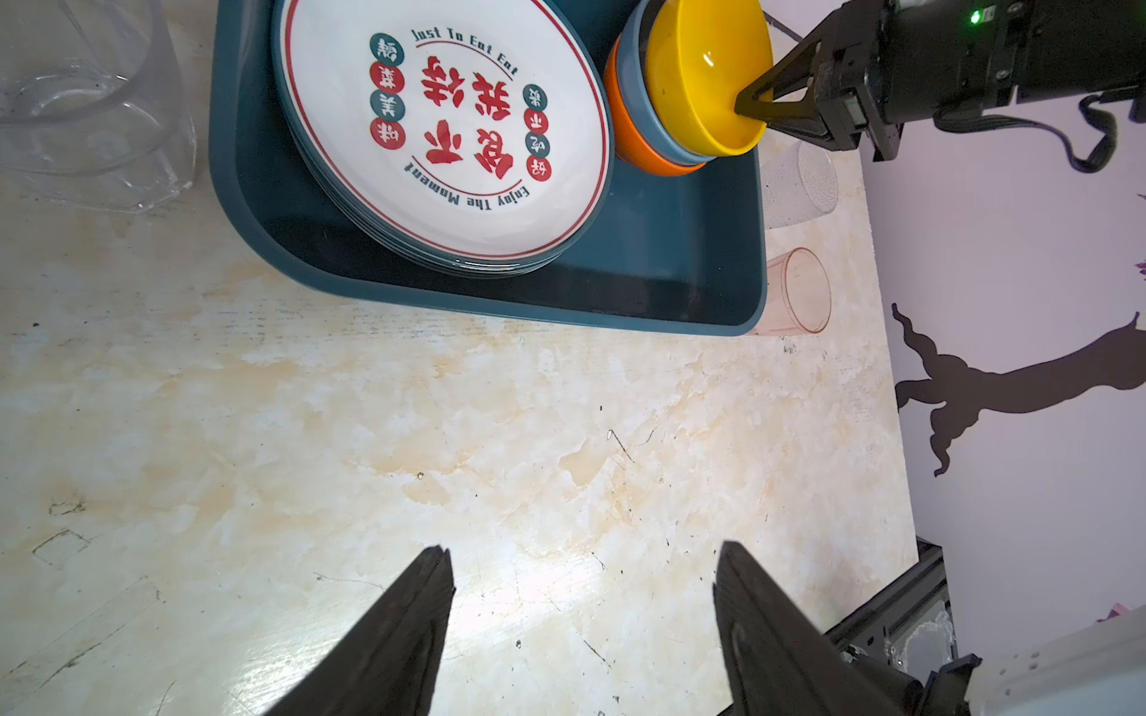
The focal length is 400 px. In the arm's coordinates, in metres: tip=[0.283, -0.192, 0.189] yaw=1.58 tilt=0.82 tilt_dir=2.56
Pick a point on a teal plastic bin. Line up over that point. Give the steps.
Teal plastic bin: pixel (620, 292)
Spot straight below the gripper: (423, 481)
Gap right in the image ≈ 0.149 m
Gap up in the image ≈ 0.133 m
Image right, in the arm's axes = (cos(yaw), sin(yaw)) = (cos(1.58), sin(1.58)) = (-0.009, 1.000)
Image up, in the arm's axes = (-sin(yaw), cos(yaw)) = (-1.000, -0.009)
Move = gap right * image right + gap up * image up = 0.149 * (-0.009, 1.000) + 0.133 * (-1.000, -0.009) = (-0.134, 0.148) m
New position = tip + move = (0.283, -0.192) + (-0.134, 0.148) = (0.149, -0.044) m
Distance to move = sqrt((-0.134)^2 + 0.148^2) = 0.200 m
Lined up to begin with (within 0.02 m)? 0.200 >= 0.02, so no
